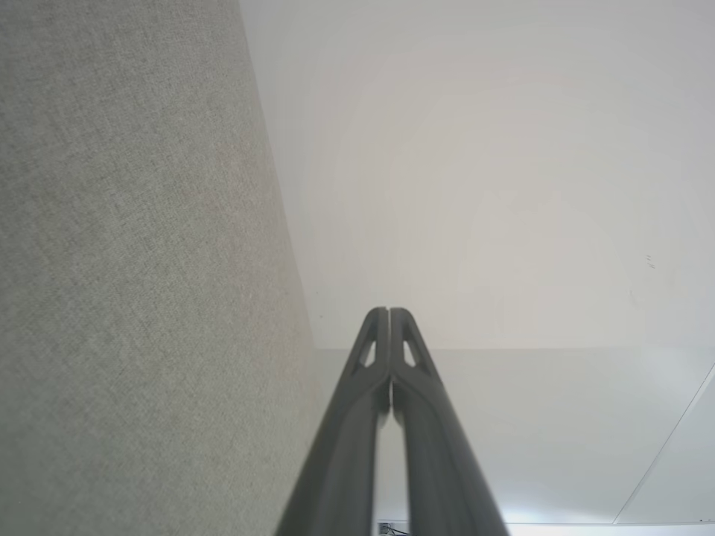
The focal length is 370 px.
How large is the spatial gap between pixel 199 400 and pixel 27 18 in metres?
0.209

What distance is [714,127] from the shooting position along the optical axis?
0.479 m

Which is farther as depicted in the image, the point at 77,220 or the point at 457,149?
the point at 457,149

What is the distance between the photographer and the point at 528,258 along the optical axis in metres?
0.707

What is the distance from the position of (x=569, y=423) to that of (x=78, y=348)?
1171 mm

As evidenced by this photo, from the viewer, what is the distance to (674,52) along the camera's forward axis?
1.420 ft

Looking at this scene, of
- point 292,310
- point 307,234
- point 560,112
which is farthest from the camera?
point 307,234

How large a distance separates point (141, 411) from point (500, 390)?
0.941 metres

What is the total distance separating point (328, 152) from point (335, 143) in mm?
20

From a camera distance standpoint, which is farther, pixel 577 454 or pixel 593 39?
pixel 577 454

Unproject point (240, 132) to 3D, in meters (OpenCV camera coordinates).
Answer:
(-0.097, -0.115, 0.314)

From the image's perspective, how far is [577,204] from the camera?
2.058 ft

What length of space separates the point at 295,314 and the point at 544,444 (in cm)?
97.3

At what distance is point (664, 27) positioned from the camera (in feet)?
1.362

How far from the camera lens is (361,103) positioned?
23.57 inches

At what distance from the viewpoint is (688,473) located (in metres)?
1.023

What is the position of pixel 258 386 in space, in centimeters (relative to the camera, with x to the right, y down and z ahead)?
(-8.6, 10.4, 33.3)

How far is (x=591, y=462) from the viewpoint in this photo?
1031 millimetres

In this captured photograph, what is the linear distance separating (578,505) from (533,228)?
43.48 inches

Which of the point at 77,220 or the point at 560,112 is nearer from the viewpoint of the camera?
the point at 77,220

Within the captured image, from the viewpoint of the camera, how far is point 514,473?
3.616 feet

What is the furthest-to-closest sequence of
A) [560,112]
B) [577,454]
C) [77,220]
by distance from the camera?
[577,454] → [560,112] → [77,220]

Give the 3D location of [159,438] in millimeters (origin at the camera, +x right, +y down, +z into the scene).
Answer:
(-107, 92, 209)
